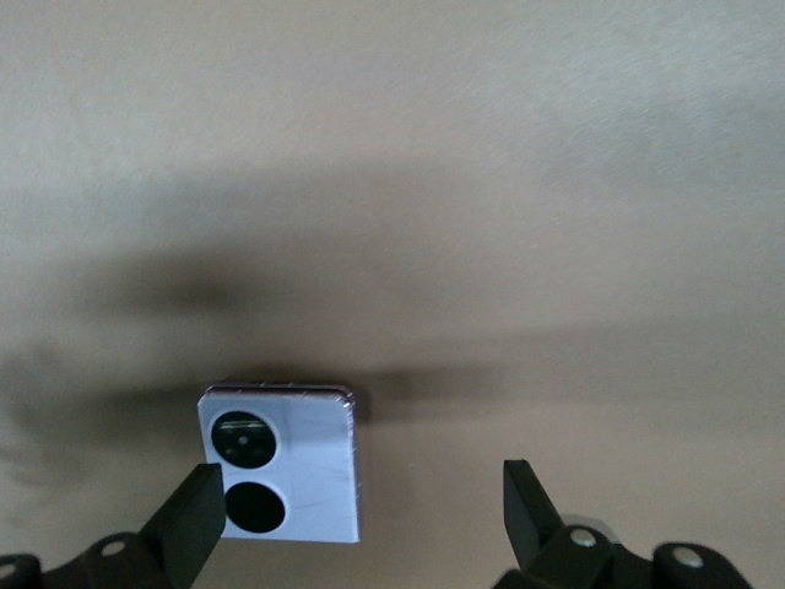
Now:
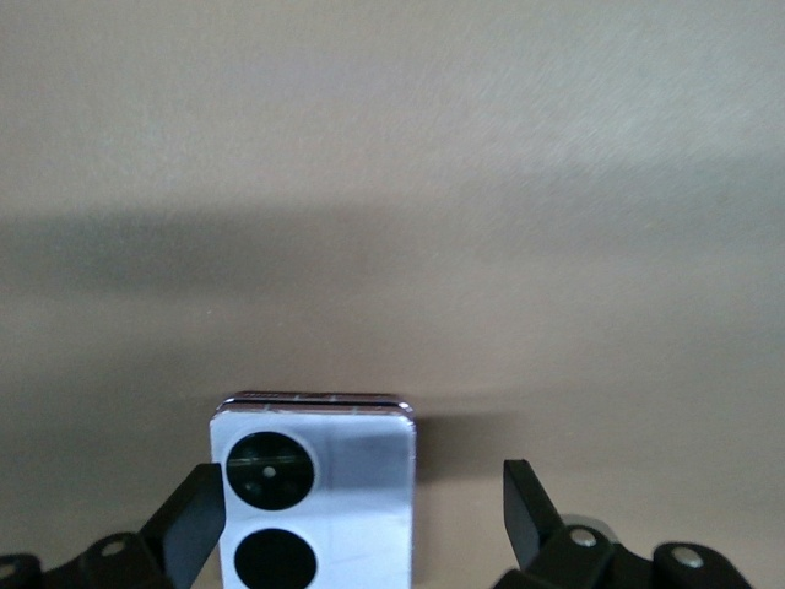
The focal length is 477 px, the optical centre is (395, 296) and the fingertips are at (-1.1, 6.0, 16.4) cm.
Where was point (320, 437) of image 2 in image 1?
[279, 415]
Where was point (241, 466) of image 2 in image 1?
[222, 436]
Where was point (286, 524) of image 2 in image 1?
[259, 479]
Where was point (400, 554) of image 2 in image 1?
[347, 502]
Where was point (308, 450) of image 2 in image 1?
[270, 425]
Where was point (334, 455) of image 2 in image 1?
[290, 429]
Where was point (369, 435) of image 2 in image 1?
[317, 413]
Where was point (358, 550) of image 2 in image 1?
[315, 499]
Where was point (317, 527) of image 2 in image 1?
[282, 481]
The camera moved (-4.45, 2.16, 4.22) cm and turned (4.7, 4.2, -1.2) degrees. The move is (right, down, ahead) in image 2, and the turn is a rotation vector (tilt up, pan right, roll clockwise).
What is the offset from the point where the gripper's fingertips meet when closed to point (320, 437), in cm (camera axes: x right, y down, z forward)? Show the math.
Match in image 1: (279, 415)
Lens distortion: small
With the camera's turn undone = (279, 415) rotated by (-4.7, -4.2, 1.2) degrees = (235, 458)
Parallax in x = 235 - 320 = -85 px
Pixels from centre = 235 - 395 = -160 px
Depth = (focal length · move right - pixels from centre · move ahead) / parallax = (477 · (-4.45) - (-160) · 4.22) / (-85) = (-2122.65 - (-675.2)) / (-85) = -1447.45 / (-85) = 17.0 cm
Right of the camera = (x - centre x) · depth / focal length = (320 - 395) · 17.0 / 477 = -2.7 cm
Down from the camera = (y - centre y) · depth / focal length = (437 - 296) · 17.0 / 477 = 5.0 cm
Offset = (right, down, depth) - fingertips = (-2.7, 5.0, 17.0) - (-1.1, 6.0, 16.4) = (-1.6, -1.0, 0.6) cm
If I closed now, would that point be between the fingertips? maybe
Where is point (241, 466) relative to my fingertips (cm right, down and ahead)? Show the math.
Match in image 1: (222, 436)
Lens distortion: small
With the camera's turn undone = (222, 436) rotated by (-4.7, -4.2, 1.2) degrees = (172, 480)
Parallax in x = 172 - 241 = -69 px
Pixels from centre = 172 - 395 = -223 px
Depth = (focal length · move right - pixels from centre · move ahead) / parallax = (477 · (-4.45) - (-223) · 4.22) / (-69) = (-2122.65 - (-941.06)) / (-69) = -1181.59 / (-69) = 17.1 cm
Right of the camera = (x - centre x) · depth / focal length = (241 - 395) · 17.1 / 477 = -5.5 cm
Down from the camera = (y - centre y) · depth / focal length = (466 - 296) · 17.1 / 477 = 6.1 cm
Offset = (right, down, depth) - fingertips = (-5.5, 6.1, 17.1) - (-1.1, 6.0, 16.4) = (-4.4, 0.1, 0.7) cm
If I closed now, would that point be between the fingertips? maybe
